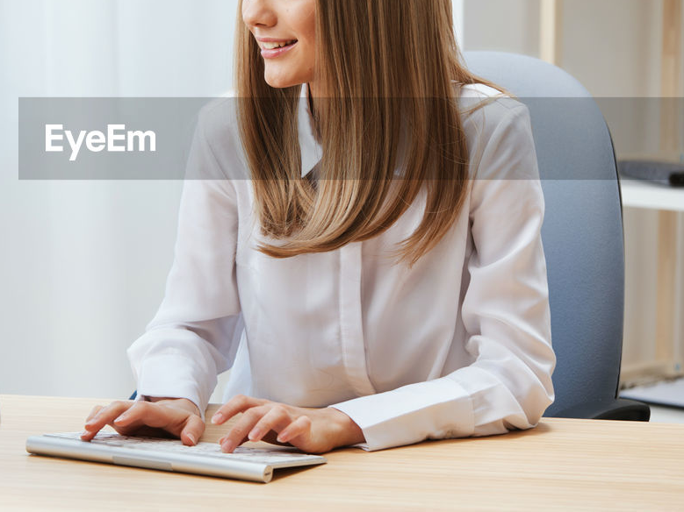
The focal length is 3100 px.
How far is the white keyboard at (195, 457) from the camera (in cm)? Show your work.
Edge pixels: (27, 438), (326, 463)
Physical span ≈ 31.1 cm
Apparent span = sqrt((326 - 27)^2 + (463 - 438)^2) = 300 px
Depth = focal length * physical span / apparent span = 3100 * 31.1 / 300 = 321.4 cm
